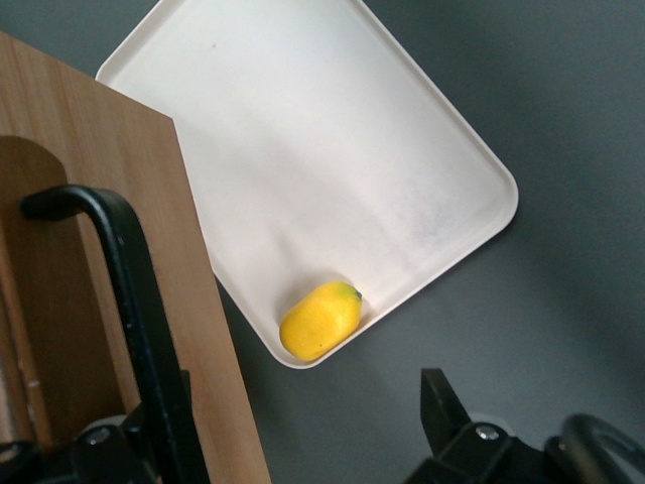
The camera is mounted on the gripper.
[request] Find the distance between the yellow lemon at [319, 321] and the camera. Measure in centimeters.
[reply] roughly 32.2 centimeters
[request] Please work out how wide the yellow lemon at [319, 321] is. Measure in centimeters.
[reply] roughly 4.8 centimeters
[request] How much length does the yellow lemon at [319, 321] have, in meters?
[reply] roughly 0.079 meters
